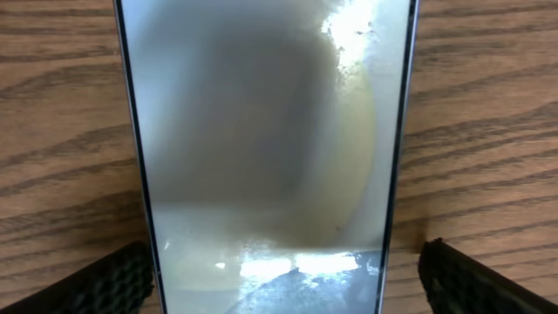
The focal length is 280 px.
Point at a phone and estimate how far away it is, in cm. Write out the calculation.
Location: (268, 79)
Edge pixels: (138, 157), (398, 157)
Size in pixels = 398 - 138 = 260 px
Real size ≈ 8.2 cm
Distance from the camera = focal length * real size / size in pixels = 280 * 8.2 / 260 = 8.8 cm
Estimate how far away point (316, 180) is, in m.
0.09
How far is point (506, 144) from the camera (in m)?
0.09
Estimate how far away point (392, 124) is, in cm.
8.8
